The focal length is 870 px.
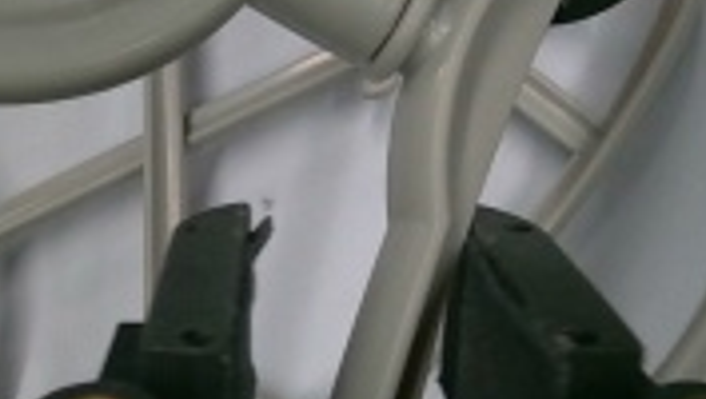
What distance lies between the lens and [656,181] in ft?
0.746

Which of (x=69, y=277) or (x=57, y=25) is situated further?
(x=69, y=277)

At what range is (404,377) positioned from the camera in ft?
0.302

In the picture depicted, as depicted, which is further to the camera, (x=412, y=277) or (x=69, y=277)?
(x=69, y=277)

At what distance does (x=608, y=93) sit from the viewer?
0.234 metres

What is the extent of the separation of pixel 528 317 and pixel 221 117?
0.536 ft

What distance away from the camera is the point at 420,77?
0.094 meters

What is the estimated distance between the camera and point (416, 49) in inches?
3.71

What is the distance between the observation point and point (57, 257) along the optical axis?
23.2cm

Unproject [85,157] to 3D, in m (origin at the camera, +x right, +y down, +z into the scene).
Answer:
(-0.077, -0.012, 0.241)

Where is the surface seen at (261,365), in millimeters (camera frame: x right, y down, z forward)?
(-24, 42, 220)

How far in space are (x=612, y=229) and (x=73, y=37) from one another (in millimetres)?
171

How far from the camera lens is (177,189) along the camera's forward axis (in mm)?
220

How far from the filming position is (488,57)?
98mm

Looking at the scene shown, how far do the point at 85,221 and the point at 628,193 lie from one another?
14.4cm

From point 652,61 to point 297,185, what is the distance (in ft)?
0.314
